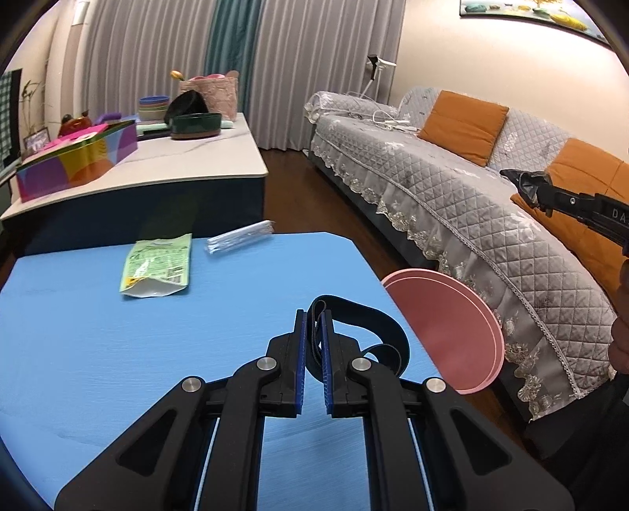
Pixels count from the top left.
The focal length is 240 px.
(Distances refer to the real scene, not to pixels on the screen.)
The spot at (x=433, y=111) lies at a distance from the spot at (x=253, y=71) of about 141.8 centimetres.
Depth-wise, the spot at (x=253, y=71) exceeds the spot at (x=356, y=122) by 20.5 centimetres.
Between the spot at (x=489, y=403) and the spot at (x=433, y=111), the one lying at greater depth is the spot at (x=433, y=111).
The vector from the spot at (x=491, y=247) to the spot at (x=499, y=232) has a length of 4.4 centimetres.
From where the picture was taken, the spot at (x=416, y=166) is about 70.7 centimetres away.
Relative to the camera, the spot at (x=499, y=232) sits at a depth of 45.1 centimetres.
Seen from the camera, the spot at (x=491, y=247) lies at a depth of 47.8 centimetres.
